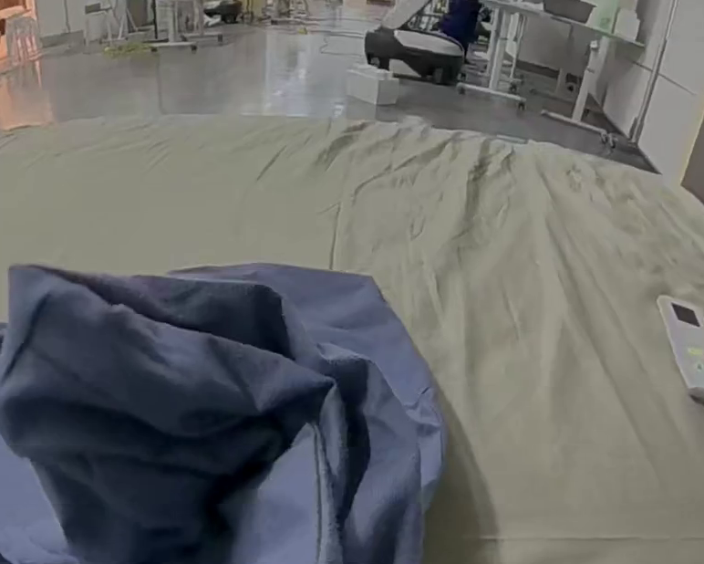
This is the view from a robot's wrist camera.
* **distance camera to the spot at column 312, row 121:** 0.85 m
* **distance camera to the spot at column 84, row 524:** 0.17 m
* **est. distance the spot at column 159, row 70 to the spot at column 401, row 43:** 1.96 m
